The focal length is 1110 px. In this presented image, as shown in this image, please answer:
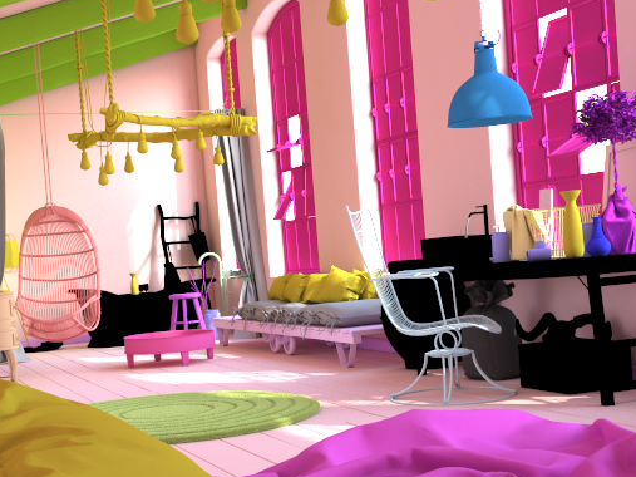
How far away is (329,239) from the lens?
37.1ft

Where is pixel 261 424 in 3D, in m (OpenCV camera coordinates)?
(-0.31, 1.03, 6.12)

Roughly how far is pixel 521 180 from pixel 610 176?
1.39 meters

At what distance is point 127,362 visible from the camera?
36.3 ft

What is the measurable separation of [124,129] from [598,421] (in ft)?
39.8

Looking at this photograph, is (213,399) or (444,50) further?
(444,50)

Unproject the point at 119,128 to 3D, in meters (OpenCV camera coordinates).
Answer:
(-2.62, -1.45, 14.63)

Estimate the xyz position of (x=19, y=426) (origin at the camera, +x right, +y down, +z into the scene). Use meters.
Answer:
(-0.43, 0.27, 1.55)

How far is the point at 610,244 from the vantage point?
6.41 meters

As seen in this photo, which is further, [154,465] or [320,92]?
[320,92]

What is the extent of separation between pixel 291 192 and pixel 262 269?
104 cm

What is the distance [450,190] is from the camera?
29.6 ft

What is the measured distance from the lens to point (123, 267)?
47.8ft

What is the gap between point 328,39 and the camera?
1100 cm

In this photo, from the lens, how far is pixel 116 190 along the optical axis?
1458 cm

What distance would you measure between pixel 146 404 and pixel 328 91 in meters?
4.82

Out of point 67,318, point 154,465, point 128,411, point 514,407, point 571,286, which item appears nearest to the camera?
point 154,465

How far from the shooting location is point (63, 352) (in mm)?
13020

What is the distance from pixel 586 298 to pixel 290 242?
5.81 m

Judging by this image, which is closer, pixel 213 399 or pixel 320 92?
pixel 213 399

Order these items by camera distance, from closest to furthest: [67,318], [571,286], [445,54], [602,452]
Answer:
[602,452] < [571,286] < [445,54] < [67,318]

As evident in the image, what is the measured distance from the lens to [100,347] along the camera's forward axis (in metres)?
13.2

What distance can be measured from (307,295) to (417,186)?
148cm
